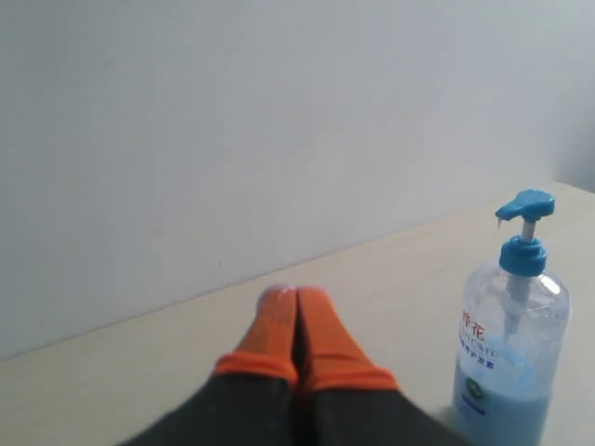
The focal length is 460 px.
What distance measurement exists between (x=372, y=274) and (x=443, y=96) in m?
0.331

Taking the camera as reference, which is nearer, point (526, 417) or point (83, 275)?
point (526, 417)

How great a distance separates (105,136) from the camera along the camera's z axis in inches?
22.14

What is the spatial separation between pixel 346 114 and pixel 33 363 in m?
0.557

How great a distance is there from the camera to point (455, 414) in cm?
46.4

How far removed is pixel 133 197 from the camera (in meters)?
0.607

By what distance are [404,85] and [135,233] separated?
0.474 m

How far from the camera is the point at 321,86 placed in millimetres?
674

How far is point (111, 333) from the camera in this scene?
25.55 inches

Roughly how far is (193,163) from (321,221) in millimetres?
247

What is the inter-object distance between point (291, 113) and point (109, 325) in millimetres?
403

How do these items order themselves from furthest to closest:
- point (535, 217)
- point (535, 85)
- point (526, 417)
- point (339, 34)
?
point (535, 85) > point (339, 34) > point (526, 417) > point (535, 217)

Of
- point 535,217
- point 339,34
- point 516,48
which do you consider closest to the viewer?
point 535,217

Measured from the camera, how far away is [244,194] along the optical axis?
2.239ft

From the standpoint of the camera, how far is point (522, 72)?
33.84 inches

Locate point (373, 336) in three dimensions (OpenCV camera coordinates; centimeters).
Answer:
(10.3, 17.9, 61.0)

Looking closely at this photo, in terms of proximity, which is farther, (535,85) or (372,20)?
(535,85)

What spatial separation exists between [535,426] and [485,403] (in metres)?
0.053

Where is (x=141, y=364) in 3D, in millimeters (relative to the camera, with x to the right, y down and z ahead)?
(-197, 208, 590)

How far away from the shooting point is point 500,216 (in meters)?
0.354

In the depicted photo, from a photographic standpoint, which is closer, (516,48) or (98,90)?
(98,90)

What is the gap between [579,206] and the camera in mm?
918

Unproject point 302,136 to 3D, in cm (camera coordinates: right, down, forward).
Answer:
(1.1, -10.0, 69.1)
